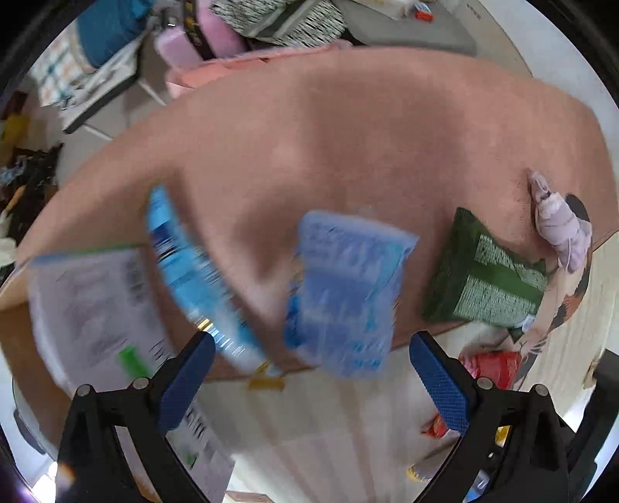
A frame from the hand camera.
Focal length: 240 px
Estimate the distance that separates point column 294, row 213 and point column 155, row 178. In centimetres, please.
11.3cm

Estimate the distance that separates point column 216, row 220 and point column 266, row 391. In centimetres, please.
13.4cm

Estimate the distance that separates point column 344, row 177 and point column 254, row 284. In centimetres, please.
9.2cm

